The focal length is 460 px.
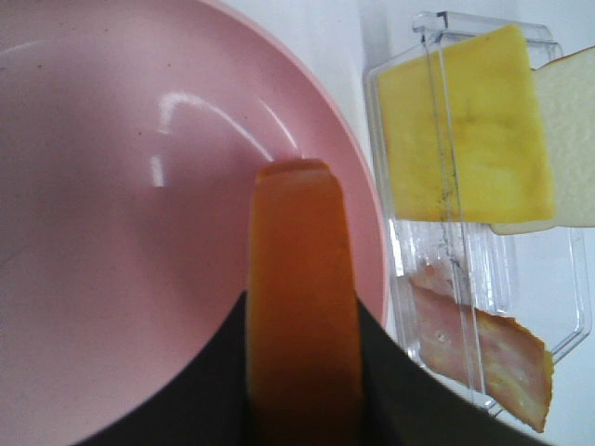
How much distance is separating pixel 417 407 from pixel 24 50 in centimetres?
14.7

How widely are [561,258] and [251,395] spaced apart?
0.304 metres

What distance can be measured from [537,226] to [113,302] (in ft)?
0.835

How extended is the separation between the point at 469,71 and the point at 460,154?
0.119 ft

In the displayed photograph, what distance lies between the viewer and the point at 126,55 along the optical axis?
0.162 m

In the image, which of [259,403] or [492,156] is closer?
[259,403]

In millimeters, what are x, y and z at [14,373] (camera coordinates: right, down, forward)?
(-86, 53, 142)

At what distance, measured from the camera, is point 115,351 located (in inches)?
6.34

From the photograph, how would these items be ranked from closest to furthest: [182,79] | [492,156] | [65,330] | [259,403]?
1. [259,403]
2. [65,330]
3. [182,79]
4. [492,156]

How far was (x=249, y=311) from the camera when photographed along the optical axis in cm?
7.8

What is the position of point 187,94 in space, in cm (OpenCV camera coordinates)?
(-4.2, -4.2, 17.7)

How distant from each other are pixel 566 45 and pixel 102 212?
0.425 m

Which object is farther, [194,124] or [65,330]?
[194,124]

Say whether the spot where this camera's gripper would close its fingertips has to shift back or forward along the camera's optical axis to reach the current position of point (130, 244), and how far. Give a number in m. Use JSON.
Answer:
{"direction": "forward", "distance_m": 0.044}

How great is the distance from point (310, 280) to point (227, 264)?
0.114 metres

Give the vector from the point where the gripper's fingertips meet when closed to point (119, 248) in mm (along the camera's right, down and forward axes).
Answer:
(-62, -16, 42)

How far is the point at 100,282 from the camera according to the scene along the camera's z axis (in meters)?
0.158

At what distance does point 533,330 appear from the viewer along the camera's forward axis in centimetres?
31.1

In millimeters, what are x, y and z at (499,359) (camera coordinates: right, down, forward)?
(92, 70, 208)

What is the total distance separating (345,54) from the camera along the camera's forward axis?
241 mm

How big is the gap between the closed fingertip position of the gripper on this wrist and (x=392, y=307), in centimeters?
15.5

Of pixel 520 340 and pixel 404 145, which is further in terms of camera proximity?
pixel 404 145

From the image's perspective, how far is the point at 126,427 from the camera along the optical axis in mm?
63

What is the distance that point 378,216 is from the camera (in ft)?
0.681

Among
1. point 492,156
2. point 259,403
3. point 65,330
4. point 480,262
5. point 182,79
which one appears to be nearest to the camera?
point 259,403

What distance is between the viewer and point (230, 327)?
96 mm

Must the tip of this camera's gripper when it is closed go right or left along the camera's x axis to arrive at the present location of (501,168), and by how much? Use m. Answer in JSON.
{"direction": "right", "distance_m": 0.088}
